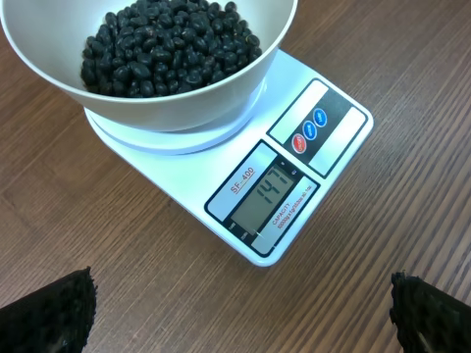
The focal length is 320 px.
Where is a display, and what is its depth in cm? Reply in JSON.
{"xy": [274, 185], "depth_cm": 22.9}
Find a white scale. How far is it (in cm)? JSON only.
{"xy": [247, 170], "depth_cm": 23.0}
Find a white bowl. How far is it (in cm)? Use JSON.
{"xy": [49, 25], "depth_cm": 20.5}
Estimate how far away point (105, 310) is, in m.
0.21
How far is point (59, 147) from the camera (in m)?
0.26
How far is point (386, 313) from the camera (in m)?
0.22
